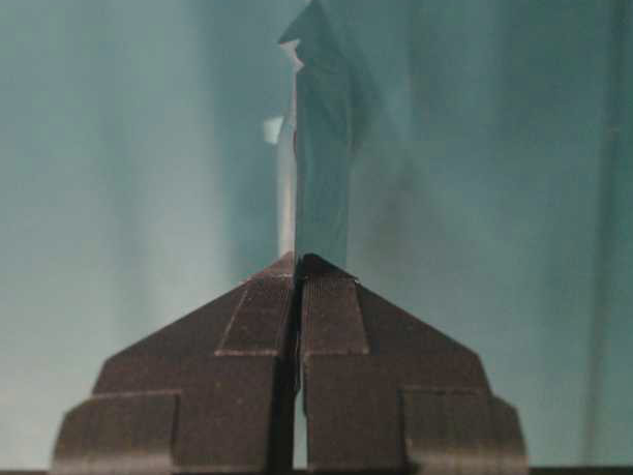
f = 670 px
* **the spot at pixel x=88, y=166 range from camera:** 318 millimetres.
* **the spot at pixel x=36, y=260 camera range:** 335 millimetres.
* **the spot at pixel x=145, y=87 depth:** 303 millimetres.
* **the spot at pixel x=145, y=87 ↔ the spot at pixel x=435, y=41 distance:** 130 millimetres.
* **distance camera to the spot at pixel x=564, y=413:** 346 millimetres.
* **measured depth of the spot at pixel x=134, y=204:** 324 millimetres.
